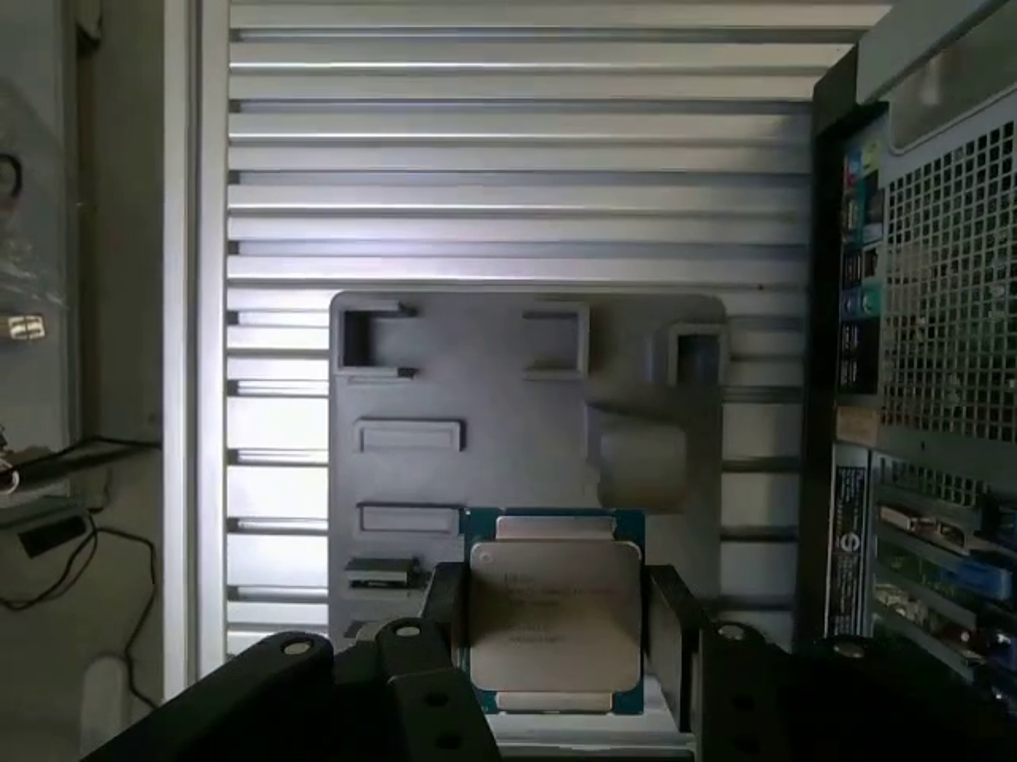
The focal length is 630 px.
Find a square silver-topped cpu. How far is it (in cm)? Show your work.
Location: (556, 607)
Edges: (555, 540), (555, 692)
Apparent size = 692 − 540 = 152 px
Actual size ≈ 3.4 cm
Depth = focal length × actual size ÷ apparent size = 630 × 3.4 ÷ 152 = 14.1 cm
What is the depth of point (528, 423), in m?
0.344
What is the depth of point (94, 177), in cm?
118.8
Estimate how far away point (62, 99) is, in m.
1.082
